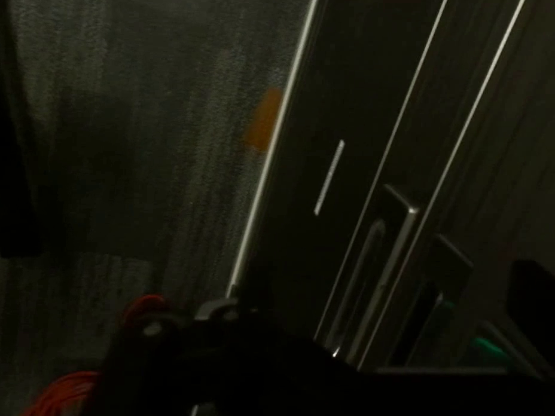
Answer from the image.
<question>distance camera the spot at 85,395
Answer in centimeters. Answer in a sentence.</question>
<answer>The camera sees the spot at 85,395 at a depth of 112.4 cm.</answer>
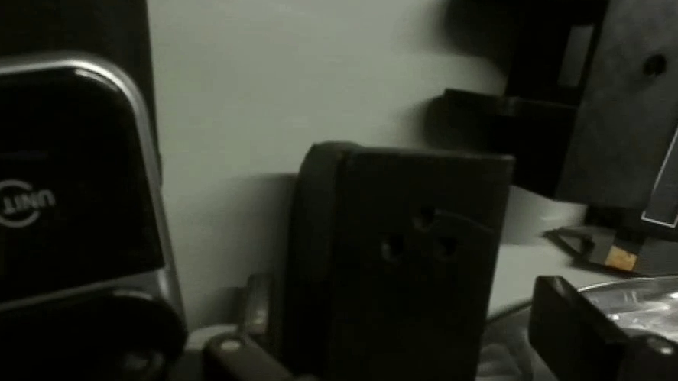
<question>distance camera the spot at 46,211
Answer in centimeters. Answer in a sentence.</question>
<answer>The camera sees the spot at 46,211 at a depth of 11.8 cm.</answer>
